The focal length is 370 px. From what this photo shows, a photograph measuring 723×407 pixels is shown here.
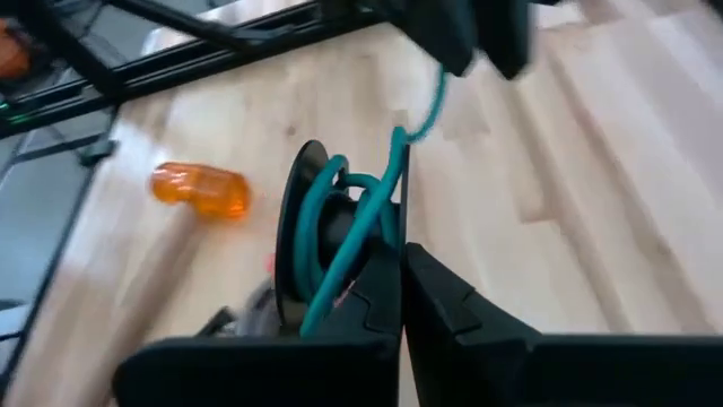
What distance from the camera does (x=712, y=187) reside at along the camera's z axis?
27.0 cm

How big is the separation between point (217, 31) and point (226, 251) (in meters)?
0.31

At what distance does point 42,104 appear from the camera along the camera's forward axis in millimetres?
592

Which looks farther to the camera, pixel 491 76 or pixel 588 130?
pixel 491 76

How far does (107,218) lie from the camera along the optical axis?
0.44 metres

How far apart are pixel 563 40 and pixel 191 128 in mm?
453

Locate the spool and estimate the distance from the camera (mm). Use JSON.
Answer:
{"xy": [329, 231], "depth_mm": 120}

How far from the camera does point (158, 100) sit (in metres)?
0.54

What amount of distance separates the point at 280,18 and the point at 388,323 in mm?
554

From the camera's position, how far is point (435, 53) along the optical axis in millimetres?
140

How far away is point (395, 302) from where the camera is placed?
0.227ft

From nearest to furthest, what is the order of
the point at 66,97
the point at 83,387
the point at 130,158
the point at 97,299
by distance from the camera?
the point at 83,387 → the point at 97,299 → the point at 130,158 → the point at 66,97

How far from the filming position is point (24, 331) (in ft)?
1.25

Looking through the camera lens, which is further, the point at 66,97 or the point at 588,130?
the point at 66,97

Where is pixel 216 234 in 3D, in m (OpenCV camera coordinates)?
(-0.148, 0.035, 0.377)

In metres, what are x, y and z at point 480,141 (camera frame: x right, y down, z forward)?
(0.115, -0.056, 0.348)

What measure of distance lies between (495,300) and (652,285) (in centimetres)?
10.3

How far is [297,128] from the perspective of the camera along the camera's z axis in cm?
42.7
